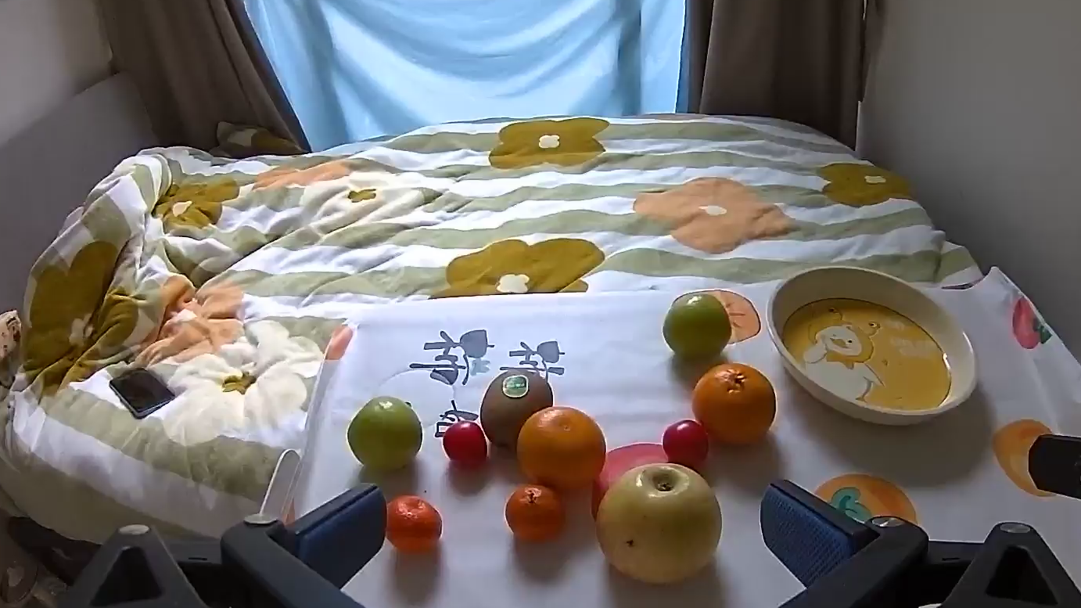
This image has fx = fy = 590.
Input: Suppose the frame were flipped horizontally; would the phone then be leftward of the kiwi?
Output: no
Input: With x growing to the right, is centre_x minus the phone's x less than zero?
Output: no
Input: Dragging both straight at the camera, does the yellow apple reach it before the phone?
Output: yes
